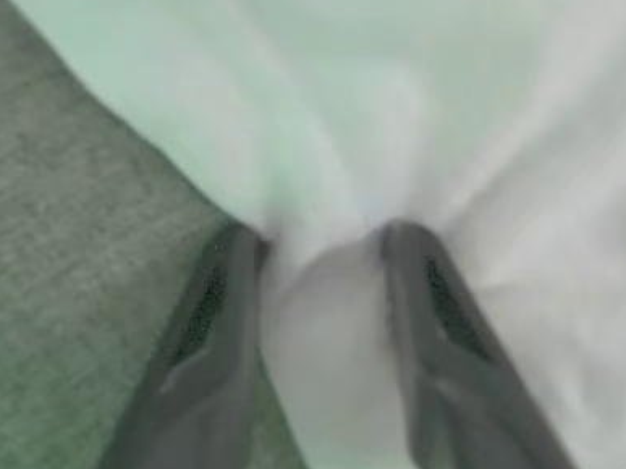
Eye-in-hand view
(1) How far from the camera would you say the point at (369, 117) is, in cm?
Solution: Around 7.8 centimetres
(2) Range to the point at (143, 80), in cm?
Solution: Around 7.3 centimetres
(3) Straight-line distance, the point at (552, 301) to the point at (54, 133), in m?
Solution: Around 0.058 metres
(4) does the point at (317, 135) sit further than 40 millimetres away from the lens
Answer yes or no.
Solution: Yes
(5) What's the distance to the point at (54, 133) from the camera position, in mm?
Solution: Around 74 millimetres
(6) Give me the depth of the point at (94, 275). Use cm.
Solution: Around 7.9 centimetres
